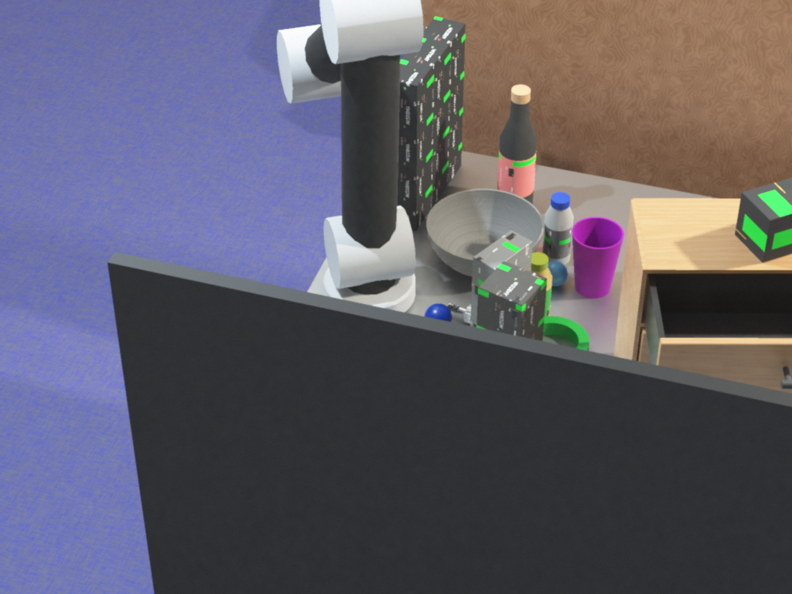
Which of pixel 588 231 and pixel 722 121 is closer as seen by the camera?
pixel 588 231

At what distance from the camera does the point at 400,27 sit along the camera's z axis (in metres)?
2.28

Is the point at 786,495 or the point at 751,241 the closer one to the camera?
the point at 786,495

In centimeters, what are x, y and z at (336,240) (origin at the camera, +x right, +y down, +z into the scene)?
(-8.8, -8.4, 255.3)

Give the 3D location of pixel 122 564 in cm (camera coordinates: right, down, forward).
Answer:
(-53.7, 52.5, 336.4)

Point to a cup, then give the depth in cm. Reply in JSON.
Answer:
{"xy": [595, 254], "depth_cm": 259.9}

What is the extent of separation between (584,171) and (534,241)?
0.41 metres

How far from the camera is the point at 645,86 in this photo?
293.0 centimetres

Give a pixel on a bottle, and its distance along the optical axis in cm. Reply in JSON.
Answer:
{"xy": [558, 229], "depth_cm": 268.1}

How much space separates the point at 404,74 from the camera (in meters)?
2.64

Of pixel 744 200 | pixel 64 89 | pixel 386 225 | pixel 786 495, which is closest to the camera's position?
pixel 786 495

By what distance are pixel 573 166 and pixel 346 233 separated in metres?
0.67

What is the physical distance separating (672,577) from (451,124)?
106.8cm

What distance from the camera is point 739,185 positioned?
3.00 meters

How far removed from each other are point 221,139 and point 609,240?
1989 mm

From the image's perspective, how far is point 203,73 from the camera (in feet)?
15.41

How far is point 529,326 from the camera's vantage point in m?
2.42

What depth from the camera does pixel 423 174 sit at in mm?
2755

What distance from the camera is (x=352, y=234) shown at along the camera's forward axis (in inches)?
100.51
